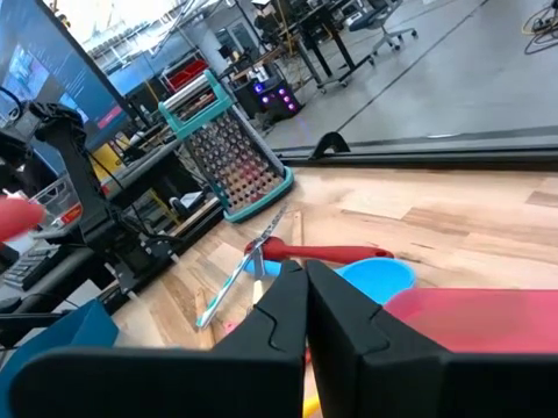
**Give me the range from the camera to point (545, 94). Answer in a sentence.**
Seen from the camera, point (545, 94) lies at a depth of 2.129 m.

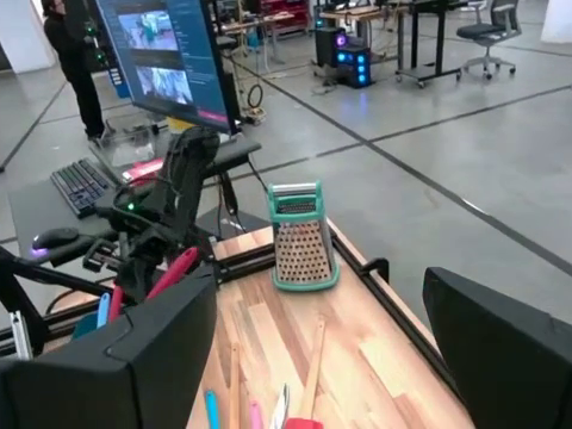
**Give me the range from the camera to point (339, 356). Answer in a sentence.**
Seen from the camera, point (339, 356) lies at a depth of 0.736 m.

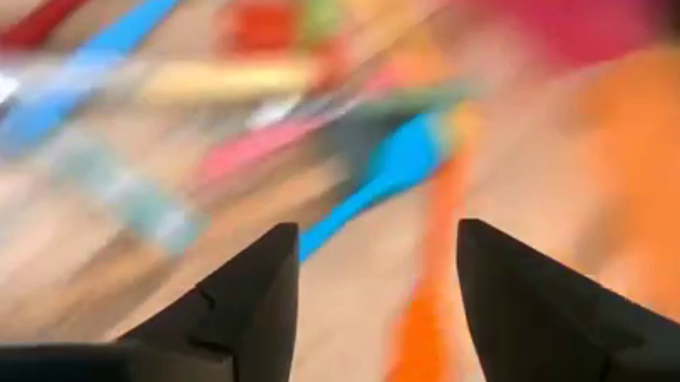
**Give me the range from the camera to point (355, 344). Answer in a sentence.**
Seen from the camera, point (355, 344) lies at a depth of 0.346 m.

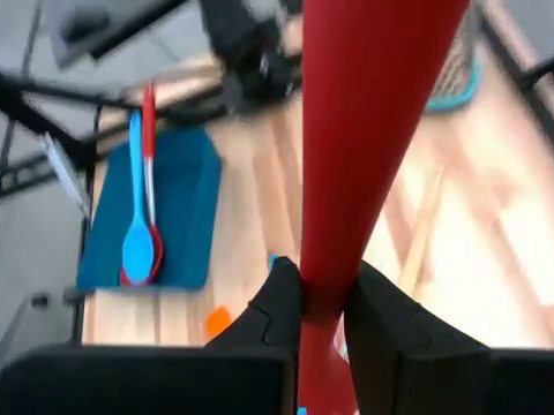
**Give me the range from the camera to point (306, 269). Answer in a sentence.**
Seen from the camera, point (306, 269) lies at a depth of 0.086 m.

